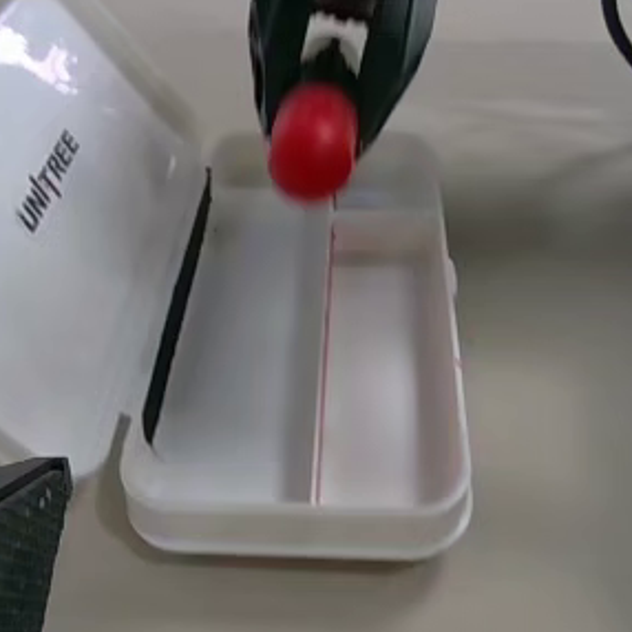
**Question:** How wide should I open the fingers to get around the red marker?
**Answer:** I'd estimate 0.020 meters.

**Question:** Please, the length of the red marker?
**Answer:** About 0.029 meters.

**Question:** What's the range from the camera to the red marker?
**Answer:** Approximately 0.206 meters.

